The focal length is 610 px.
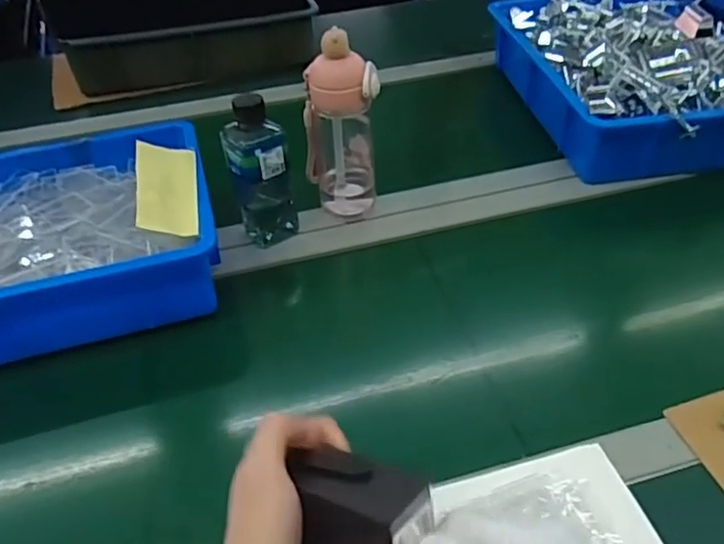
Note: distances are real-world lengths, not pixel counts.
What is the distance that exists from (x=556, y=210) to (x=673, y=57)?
0.819 ft

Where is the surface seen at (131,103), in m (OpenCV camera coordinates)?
(-0.417, -0.305, 1.104)

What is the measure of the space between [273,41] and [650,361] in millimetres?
921

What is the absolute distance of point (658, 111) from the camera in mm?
743

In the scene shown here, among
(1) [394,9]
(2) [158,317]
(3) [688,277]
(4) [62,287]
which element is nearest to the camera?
(4) [62,287]

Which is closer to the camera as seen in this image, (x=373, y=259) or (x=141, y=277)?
(x=141, y=277)

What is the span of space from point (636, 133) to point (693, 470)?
1.356 ft

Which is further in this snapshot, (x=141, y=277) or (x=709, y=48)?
(x=709, y=48)

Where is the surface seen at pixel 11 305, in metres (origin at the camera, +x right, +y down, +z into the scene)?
(-0.298, 0.029, 0.519)

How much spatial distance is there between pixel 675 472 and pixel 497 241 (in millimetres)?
445

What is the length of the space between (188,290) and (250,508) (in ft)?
1.036

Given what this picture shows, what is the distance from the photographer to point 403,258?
2.828 ft

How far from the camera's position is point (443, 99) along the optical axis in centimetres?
105.6

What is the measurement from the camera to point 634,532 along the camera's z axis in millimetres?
435

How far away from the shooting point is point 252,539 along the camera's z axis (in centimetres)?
31.9

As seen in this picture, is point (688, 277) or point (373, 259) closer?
point (373, 259)

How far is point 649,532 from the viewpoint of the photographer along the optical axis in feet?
1.431

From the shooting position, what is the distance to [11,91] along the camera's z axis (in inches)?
53.52

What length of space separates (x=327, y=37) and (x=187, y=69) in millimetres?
534

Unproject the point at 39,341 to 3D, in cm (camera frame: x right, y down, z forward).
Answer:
(-30.1, 6.5, 57.0)

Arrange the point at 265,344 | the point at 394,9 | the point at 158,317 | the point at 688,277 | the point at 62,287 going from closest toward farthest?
the point at 62,287, the point at 158,317, the point at 265,344, the point at 688,277, the point at 394,9

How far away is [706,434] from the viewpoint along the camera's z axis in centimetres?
50.2

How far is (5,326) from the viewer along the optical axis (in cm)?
53.6
